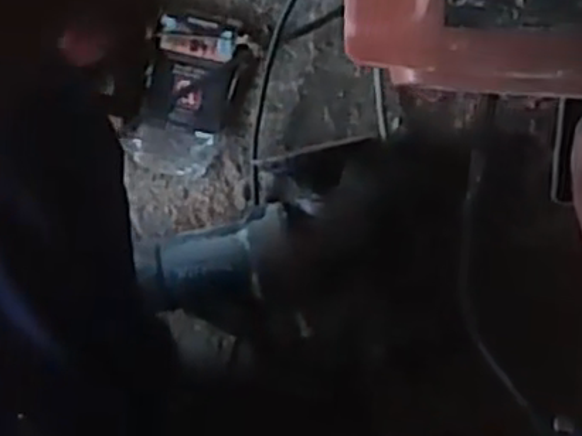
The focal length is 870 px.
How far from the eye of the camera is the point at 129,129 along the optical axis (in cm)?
70.7

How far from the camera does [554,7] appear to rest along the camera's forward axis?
0.334 metres

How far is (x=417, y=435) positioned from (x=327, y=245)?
0.163 meters

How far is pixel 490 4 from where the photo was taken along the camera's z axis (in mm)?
338

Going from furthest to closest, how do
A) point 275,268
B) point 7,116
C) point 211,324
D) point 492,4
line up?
1. point 211,324
2. point 275,268
3. point 7,116
4. point 492,4

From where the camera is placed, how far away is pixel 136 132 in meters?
0.707

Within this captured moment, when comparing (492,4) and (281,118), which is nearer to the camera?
(492,4)

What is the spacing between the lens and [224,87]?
2.295ft

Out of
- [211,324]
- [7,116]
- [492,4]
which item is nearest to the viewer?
[492,4]

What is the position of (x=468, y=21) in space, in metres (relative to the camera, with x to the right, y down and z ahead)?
(0.068, -0.076, 0.342)

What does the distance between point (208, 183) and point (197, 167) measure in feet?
0.052

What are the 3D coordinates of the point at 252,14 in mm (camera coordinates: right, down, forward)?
(-32, -166, 707)

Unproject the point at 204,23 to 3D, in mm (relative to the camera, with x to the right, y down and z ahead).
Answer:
(-70, -157, 696)

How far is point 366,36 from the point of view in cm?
35.6

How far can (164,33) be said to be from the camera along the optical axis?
696mm

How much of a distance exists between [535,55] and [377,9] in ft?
0.212

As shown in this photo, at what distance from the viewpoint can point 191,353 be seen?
71.2 centimetres

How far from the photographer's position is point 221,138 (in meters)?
0.707

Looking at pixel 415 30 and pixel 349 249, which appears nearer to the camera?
pixel 415 30

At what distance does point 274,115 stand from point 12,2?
0.487m

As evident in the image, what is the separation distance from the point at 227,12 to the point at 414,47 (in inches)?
15.12

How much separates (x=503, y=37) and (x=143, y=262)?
0.382m

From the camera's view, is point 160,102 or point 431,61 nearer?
point 431,61
